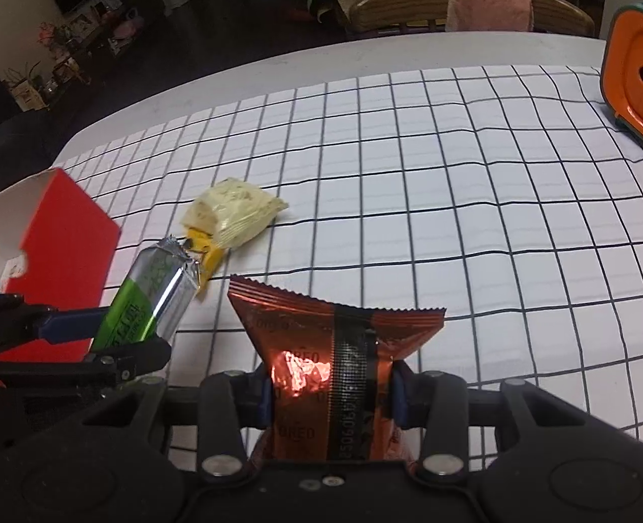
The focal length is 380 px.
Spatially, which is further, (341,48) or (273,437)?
(341,48)

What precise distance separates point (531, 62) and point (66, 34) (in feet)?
11.206

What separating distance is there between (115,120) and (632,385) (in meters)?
0.742

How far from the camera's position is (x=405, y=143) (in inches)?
13.28

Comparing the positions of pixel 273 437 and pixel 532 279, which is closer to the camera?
pixel 273 437

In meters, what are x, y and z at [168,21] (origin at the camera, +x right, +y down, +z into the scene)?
(-1.678, -2.600, 3.216)

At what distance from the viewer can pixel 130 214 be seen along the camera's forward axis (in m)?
0.386

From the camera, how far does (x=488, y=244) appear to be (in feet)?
0.863

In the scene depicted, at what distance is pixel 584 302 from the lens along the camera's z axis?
220mm

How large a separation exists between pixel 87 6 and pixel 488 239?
13.301ft

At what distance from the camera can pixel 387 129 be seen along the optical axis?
35.4 centimetres

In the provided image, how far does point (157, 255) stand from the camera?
205mm

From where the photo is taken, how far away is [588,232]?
0.246m

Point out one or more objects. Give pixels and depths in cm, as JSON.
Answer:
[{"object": "crinkled packet", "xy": [327, 345], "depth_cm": 11.9}]

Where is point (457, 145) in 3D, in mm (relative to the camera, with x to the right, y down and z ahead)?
(126, -109, 322)

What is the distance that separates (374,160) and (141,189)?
0.271 meters

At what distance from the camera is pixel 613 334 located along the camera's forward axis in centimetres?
20.2

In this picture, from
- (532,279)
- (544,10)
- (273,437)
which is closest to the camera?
(273,437)
